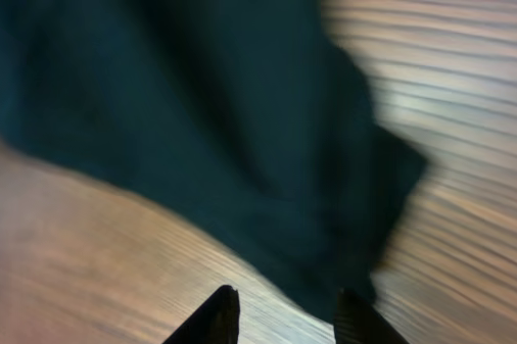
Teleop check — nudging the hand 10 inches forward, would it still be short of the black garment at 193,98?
No.

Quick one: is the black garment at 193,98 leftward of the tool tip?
Yes.

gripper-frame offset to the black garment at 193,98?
Left by 2.5 inches, up by 1.2 inches and forward by 6.2 inches.

